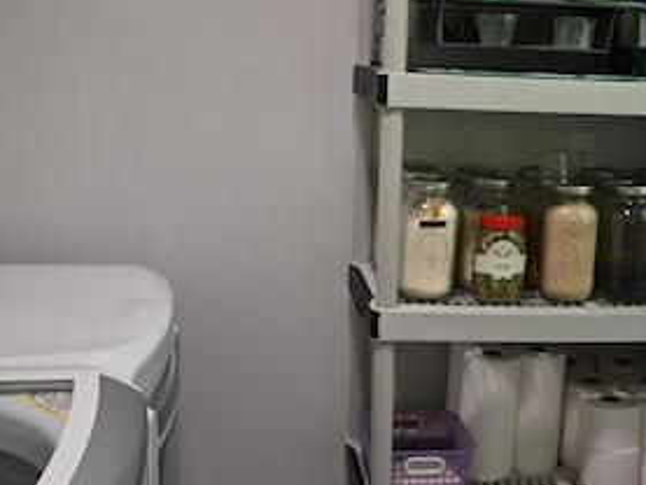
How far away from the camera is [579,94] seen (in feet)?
5.71

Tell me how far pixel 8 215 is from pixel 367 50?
2.67 feet

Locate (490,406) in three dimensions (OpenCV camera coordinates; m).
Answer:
(0.34, 0.33, 1.98)

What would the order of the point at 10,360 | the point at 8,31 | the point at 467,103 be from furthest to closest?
the point at 8,31
the point at 467,103
the point at 10,360

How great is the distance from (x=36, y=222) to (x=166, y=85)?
0.39 m

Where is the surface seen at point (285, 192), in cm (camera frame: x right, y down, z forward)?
(-8, -10, 214)

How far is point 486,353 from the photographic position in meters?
2.00

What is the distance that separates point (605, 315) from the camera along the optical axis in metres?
1.82

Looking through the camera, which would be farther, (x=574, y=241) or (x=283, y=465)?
(x=283, y=465)

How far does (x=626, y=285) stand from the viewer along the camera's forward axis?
192 cm

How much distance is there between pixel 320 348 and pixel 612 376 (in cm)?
64

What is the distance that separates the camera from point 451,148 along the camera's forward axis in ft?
7.11

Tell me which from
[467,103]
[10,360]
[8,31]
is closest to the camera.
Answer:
[10,360]

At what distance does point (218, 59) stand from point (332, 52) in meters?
0.23

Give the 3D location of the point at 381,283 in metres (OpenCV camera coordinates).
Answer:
(0.11, 0.07, 1.80)

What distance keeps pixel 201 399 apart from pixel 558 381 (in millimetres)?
786

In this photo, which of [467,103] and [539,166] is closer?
[467,103]

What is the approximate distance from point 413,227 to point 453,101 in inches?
10.0

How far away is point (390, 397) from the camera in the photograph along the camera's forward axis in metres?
1.85

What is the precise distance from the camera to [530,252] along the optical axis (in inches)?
78.3

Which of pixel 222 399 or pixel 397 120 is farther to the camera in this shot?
pixel 222 399

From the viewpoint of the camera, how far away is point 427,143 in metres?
2.16

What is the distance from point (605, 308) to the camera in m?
1.84
